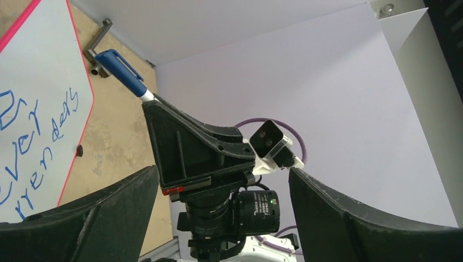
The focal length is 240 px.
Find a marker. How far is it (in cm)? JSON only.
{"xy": [110, 58], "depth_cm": 16.3}
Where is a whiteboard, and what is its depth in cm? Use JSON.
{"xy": [45, 87], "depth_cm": 35.8}
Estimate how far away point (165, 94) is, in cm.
102.1
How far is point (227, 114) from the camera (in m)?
0.935
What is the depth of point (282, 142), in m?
0.275
